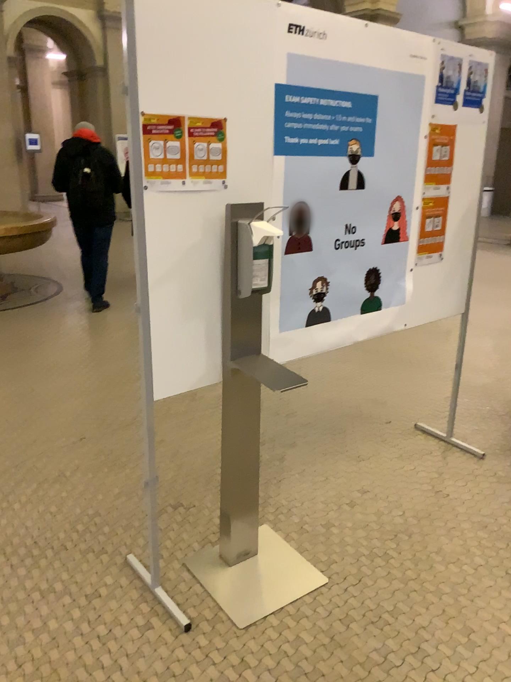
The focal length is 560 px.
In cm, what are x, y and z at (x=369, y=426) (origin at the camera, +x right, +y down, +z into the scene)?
(67, 53, 325)

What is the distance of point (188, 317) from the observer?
5.95 ft

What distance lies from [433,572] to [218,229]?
1.49m

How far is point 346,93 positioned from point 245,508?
5.09ft

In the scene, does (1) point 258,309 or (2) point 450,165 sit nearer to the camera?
(1) point 258,309

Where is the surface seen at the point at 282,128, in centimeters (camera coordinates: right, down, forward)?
(9, -68, 186)

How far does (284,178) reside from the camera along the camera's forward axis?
1924 millimetres

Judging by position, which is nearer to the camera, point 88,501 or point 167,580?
point 167,580

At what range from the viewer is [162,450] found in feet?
9.72

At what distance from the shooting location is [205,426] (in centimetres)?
324

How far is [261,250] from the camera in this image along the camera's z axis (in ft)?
5.77

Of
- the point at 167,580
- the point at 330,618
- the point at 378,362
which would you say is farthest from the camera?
the point at 378,362

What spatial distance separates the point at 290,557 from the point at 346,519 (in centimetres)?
35

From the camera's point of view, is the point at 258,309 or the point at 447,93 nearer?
the point at 258,309

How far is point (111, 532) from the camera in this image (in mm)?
2295

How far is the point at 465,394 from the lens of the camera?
12.1 feet

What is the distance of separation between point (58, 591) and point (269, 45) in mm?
1963

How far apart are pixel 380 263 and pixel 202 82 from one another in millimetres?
1085

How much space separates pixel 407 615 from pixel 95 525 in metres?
1.26

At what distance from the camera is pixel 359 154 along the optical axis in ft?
6.97

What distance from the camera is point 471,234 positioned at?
2.83m

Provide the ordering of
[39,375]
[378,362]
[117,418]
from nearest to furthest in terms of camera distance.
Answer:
1. [117,418]
2. [39,375]
3. [378,362]

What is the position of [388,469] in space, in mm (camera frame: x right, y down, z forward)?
(668, 674, 2814)
